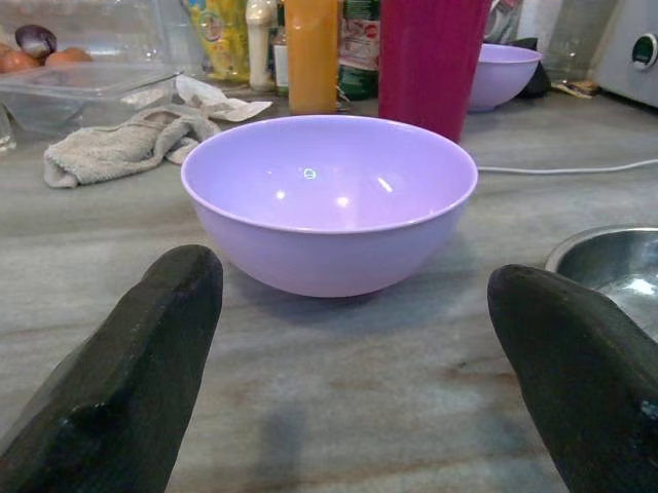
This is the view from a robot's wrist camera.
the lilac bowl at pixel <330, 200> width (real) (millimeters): 105
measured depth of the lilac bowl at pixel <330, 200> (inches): 10
